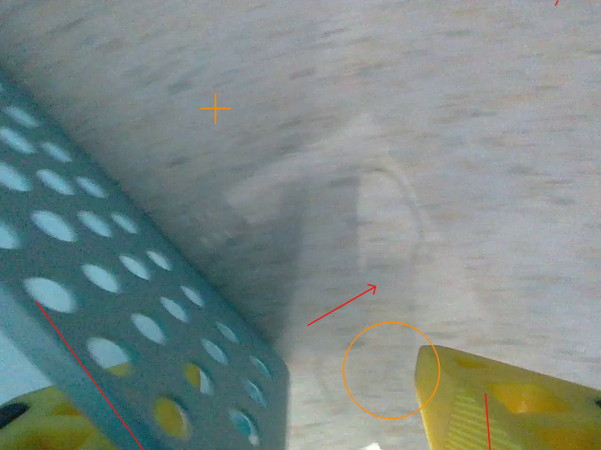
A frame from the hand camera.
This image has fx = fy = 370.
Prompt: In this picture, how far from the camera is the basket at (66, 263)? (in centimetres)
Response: 7.4 cm

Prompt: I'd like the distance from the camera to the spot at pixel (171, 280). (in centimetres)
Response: 10.9 cm

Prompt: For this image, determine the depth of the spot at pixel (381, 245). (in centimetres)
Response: 12.9 cm

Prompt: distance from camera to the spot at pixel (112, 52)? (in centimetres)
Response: 12.8 cm

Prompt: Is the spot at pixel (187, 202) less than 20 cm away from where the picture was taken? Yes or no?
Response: Yes

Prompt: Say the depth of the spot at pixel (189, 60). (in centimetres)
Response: 12.7 cm

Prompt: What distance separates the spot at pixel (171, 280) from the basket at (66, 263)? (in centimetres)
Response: 3.7 cm

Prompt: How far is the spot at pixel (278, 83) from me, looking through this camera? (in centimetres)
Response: 12.6 cm

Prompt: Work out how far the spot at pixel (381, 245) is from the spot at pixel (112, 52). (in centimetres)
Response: 11.6 cm

